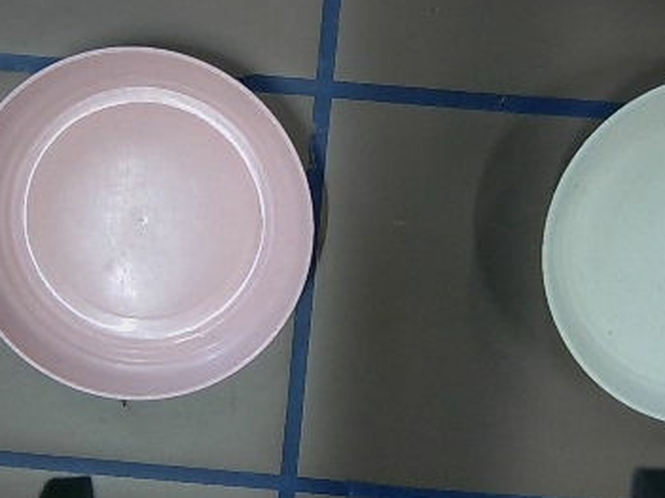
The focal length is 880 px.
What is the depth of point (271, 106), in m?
0.510
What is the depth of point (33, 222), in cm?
51.7
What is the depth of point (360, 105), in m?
0.507
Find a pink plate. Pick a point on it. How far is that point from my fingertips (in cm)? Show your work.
Where the fingertips would meet: at (357, 492), depth ≈ 16.0 cm
Pink plate: at (135, 220), depth ≈ 51.6 cm
Ahead = object depth − fingertip depth = 51.6 − 16.0 = 35.6 cm
Right of the fingertips ≈ -10.3 cm
Down from the fingertips ≈ -3.2 cm
Total distance = √(ahead² + right² + down²) = √(35.6² + (-10.3)² + (-3.2)²) = 37.2 cm
